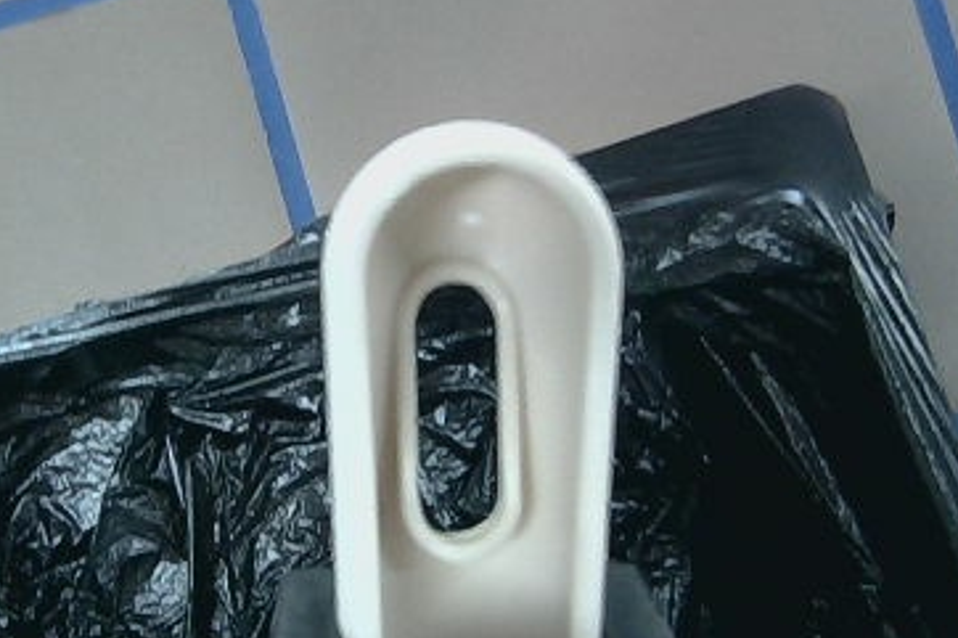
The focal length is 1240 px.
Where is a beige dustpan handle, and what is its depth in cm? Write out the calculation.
Pixel: (469, 631)
Edges: (334, 542), (604, 542)
Span in the image = 604 − 334 = 270 px
Real span ≈ 3.1 cm
Distance = focal length × real span ÷ span in the image = 1240 × 3.1 ÷ 270 = 14.2 cm
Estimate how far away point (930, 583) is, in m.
0.360
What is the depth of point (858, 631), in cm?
41.0
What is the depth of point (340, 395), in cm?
13.5
